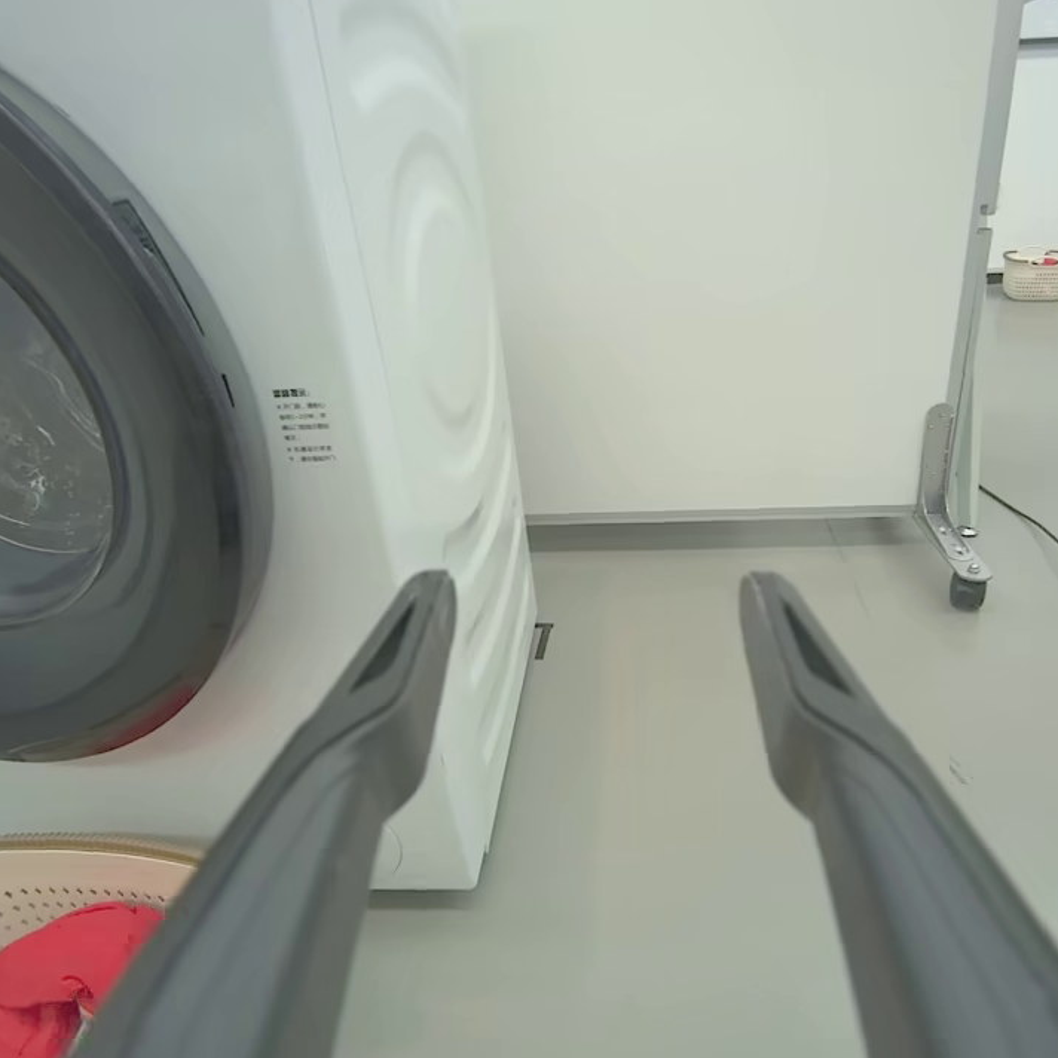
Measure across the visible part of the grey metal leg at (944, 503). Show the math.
Real size ≈ 28.0 cm
Endpoints: (927, 418), (967, 609)
Apparent size = √((967 - 927)² + (609 - 418)²) = 195 px
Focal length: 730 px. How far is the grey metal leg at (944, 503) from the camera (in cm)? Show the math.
Depth = focal length × real size / apparent size = 730 × 28.0 / 195 = 104.8 cm
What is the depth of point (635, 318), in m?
1.001
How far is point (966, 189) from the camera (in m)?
0.894
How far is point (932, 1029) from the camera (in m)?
0.052
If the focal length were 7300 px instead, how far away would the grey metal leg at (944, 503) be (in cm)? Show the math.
Depth = focal length × real size / apparent size = 7300 × 28.0 / 195 = 1048.2 cm
